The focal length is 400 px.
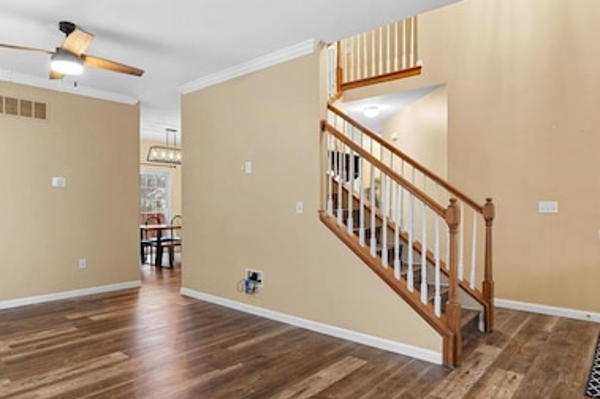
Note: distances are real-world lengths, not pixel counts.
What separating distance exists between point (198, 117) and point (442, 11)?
11.1ft

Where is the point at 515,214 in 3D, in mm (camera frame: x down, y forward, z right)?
(170, 4776, 2414)

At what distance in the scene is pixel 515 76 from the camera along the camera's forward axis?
4.79m

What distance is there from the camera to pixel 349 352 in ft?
11.0

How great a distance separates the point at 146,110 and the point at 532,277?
234 inches

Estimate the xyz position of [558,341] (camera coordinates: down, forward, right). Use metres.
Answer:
(1.25, 3.74, 2.25)

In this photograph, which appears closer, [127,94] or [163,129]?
[127,94]

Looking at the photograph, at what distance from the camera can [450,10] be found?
513 cm

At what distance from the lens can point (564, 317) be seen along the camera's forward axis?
4476 millimetres

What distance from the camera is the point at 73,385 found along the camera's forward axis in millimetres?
2570

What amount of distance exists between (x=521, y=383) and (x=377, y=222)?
6.93ft

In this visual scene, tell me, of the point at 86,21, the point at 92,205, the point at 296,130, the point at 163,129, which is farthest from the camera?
the point at 163,129

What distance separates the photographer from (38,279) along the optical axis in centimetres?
459

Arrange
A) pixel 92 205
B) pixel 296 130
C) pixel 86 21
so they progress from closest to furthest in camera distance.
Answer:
pixel 86 21 → pixel 296 130 → pixel 92 205

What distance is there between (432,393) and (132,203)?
456 cm

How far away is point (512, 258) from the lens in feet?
15.7

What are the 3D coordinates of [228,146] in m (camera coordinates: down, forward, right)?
(-0.64, 4.71, -0.89)

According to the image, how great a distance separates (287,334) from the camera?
3.76m

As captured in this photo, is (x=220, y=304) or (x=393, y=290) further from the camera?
(x=220, y=304)

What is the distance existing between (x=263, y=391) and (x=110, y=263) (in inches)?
144

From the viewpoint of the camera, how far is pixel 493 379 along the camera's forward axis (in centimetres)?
292

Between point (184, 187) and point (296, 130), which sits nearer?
point (296, 130)

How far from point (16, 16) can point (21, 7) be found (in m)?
0.21
